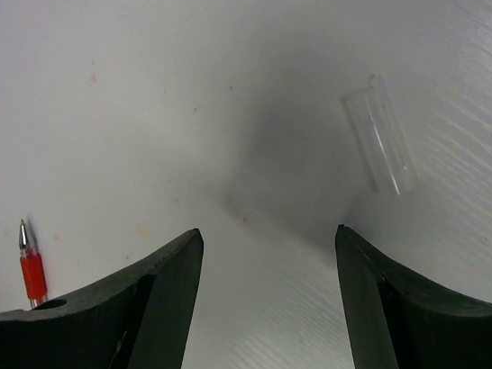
Work out how far left or right the pen at (30, 256) is from the claw. Answer in a sentence.
Compared with the fingertips, the pen at (30, 256) sits off to the side by 15.4 centimetres left.

Is the pen at (30, 256) still farther away than 1 centimetre along the line the tool tip is pointing? Return a boolean.
True

